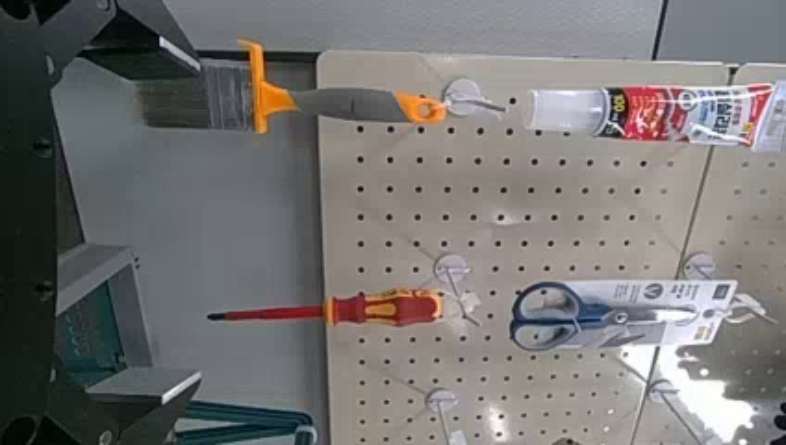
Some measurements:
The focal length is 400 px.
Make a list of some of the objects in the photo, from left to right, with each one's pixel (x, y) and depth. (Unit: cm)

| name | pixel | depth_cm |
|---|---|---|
| teal metal frame | [253, 423] | 31.1 |
| red screwdriver | [392, 306] | 34.1 |
| white pegboard hook | [440, 401] | 48.5 |
| white pegboard hook | [451, 269] | 42.9 |
| white pegboard hook | [462, 97] | 37.2 |
| beige pegboard | [523, 208] | 41.6 |
| blue scissors | [538, 336] | 46.7 |
| white pegboard hook | [659, 392] | 50.2 |
| white pegboard hook | [699, 266] | 44.8 |
| beige pegboard | [735, 386] | 51.2 |
| red sealant tube | [753, 115] | 30.0 |

